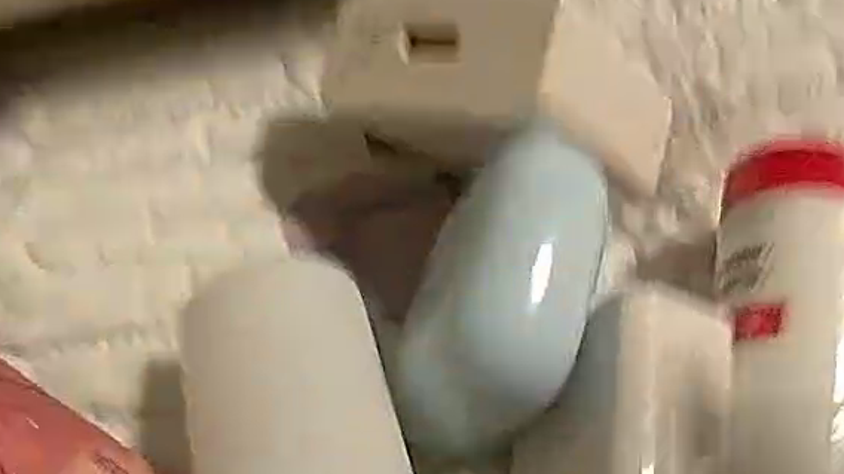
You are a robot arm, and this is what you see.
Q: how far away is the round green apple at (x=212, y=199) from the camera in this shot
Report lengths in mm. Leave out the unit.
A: not in view
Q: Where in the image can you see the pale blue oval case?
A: (x=508, y=305)
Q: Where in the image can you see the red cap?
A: (x=812, y=174)
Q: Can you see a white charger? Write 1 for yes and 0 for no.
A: 1
